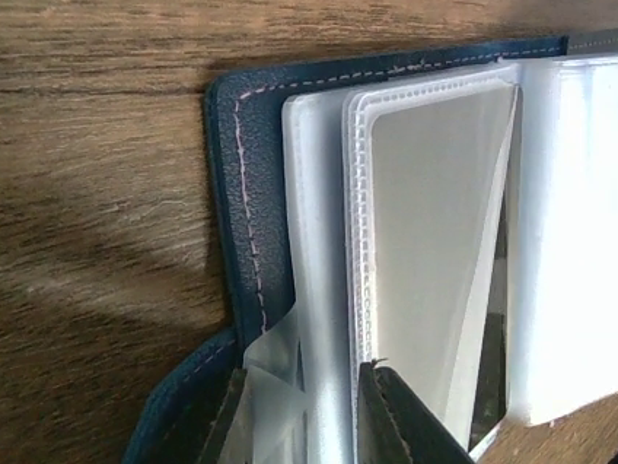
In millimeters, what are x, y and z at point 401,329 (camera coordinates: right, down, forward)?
(17, 18, 108)

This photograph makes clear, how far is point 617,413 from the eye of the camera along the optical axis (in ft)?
0.869

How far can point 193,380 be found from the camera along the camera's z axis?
9.1 cm

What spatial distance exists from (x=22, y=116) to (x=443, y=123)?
0.232 ft

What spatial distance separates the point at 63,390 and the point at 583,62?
0.403ft

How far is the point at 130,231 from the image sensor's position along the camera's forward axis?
82mm

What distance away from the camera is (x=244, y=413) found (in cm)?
8.8

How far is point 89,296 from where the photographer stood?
0.080 meters

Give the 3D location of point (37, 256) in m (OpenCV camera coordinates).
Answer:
(-0.035, 0.003, 0.073)

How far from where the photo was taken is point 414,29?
0.377 feet

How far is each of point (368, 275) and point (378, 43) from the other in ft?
0.148

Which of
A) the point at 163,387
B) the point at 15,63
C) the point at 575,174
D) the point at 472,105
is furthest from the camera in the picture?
the point at 575,174

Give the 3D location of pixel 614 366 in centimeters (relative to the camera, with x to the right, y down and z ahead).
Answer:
(8.7, 3.8, 16.4)

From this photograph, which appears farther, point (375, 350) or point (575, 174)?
point (575, 174)

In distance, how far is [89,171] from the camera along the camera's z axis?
76mm

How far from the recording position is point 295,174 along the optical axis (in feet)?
0.291

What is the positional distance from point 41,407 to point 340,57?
7.4 cm

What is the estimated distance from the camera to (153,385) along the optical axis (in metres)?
0.090

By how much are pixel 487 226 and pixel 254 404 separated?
6.3 cm

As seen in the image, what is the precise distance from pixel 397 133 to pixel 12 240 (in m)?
0.061

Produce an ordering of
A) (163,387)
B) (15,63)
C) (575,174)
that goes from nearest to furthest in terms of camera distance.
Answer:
(15,63) → (163,387) → (575,174)

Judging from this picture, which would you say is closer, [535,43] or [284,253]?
[284,253]
